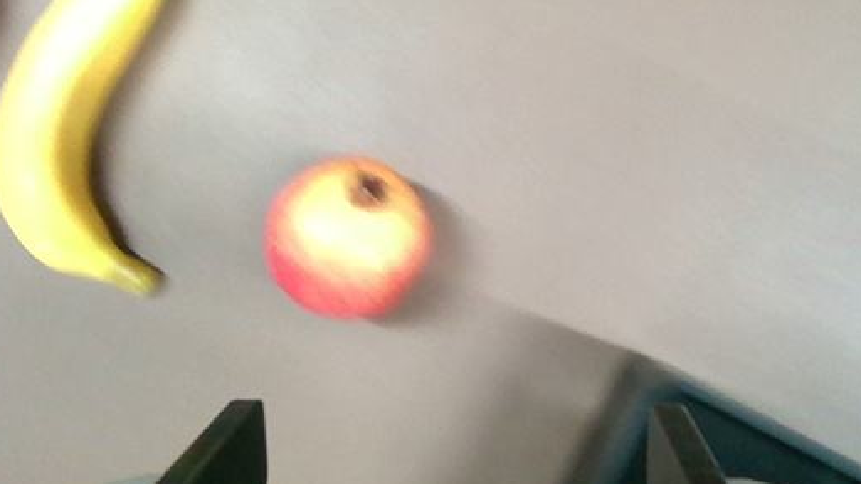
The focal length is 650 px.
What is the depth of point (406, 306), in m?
0.36
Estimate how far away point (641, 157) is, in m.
0.35
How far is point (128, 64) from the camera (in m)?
0.38
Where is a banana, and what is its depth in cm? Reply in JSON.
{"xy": [73, 59], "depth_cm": 34.4}
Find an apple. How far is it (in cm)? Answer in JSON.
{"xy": [348, 231], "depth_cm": 29.0}
